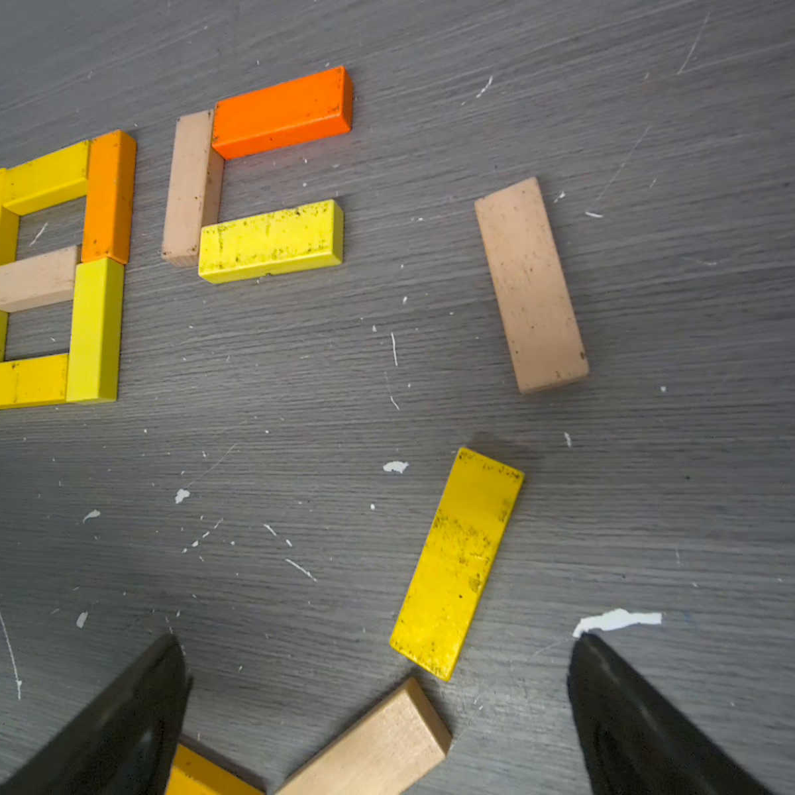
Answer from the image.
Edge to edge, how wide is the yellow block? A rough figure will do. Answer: 31 mm
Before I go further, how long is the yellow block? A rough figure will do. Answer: 92 mm
